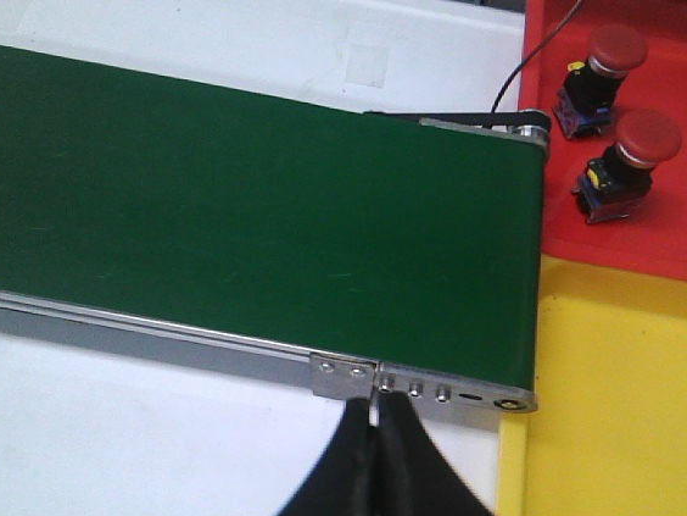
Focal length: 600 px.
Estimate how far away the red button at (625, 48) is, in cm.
37.6
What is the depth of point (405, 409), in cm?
10.6
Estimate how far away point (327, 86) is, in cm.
45.3
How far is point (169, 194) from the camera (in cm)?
32.4
